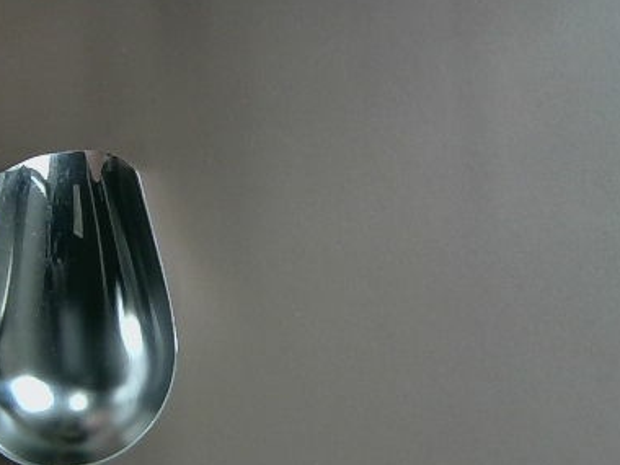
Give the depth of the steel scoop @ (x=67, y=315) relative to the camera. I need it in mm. The z-distance from the camera to the steel scoop @ (x=67, y=315) is 354 millimetres.
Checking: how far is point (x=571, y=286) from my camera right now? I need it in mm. From the lens, point (x=571, y=286) is about 402 millimetres away.
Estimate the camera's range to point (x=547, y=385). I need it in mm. Seen from the camera, point (x=547, y=385) lies at a depth of 403 millimetres.
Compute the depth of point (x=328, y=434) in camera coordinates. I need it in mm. From where the picture was taken, point (x=328, y=434) is about 394 millimetres away.
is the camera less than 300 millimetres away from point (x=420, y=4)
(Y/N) N
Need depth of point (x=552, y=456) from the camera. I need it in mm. The camera depth at point (x=552, y=456) is 405 millimetres.
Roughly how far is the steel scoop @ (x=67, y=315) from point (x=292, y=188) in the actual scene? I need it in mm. Measured point to point, the steel scoop @ (x=67, y=315) and point (x=292, y=188) are 127 millimetres apart.
